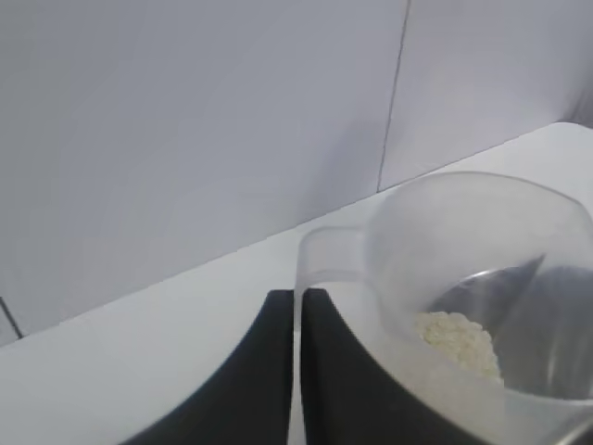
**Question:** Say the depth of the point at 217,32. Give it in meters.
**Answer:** 0.354

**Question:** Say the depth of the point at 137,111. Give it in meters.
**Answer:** 0.355

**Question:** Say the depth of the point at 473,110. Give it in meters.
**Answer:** 0.592

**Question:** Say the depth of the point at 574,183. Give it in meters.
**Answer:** 0.601

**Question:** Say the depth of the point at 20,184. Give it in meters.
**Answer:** 0.338

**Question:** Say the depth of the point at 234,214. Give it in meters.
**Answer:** 0.467

